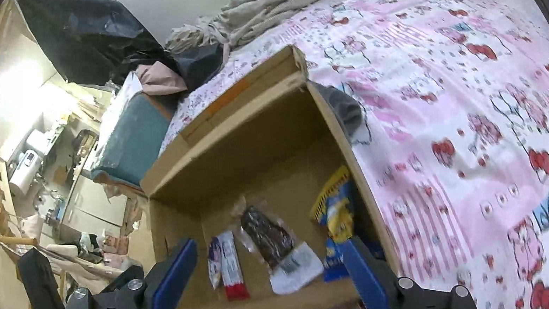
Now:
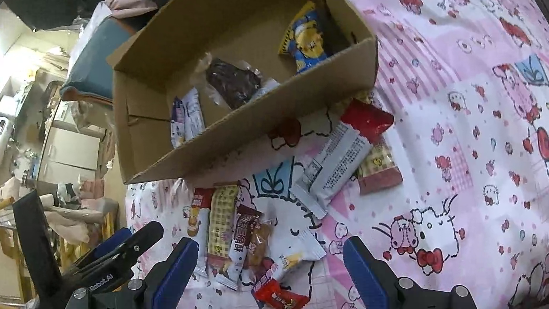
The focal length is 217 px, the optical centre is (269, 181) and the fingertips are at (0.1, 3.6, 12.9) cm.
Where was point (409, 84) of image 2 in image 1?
[425, 263]
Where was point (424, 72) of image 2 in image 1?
[441, 251]
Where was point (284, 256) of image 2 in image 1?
out of view
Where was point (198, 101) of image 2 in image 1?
[234, 244]
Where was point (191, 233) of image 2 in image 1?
out of view
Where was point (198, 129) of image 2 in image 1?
[234, 273]
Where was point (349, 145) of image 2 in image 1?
out of view
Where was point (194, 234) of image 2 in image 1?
out of view
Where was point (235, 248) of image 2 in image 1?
out of view
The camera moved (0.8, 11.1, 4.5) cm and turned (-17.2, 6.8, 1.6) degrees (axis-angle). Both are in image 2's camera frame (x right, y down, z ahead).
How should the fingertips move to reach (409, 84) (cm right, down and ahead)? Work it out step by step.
In image 1: (425, 263)
Lens distortion: too large to triangulate
Depth ≈ 15.3 cm
Right of the camera ≈ 12.7 cm
Down from the camera ≈ -8.8 cm
Offset = (right, down, depth) - fingertips = (12.7, -8.8, 15.3) - (0.1, 3.6, 12.9) = (12.6, -12.4, 2.4) cm
If I closed now, would that point be between the fingertips? no
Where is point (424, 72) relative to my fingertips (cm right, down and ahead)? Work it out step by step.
In image 1: (441, 251)
Lens distortion: too large to triangulate
Depth ≈ 14.2 cm
Right of the camera ≈ 14.2 cm
Down from the camera ≈ -10.0 cm
Offset = (right, down, depth) - fingertips = (14.2, -10.0, 14.2) - (0.1, 3.6, 12.9) = (14.1, -13.6, 1.3) cm
If I closed now, would that point be between the fingertips? no
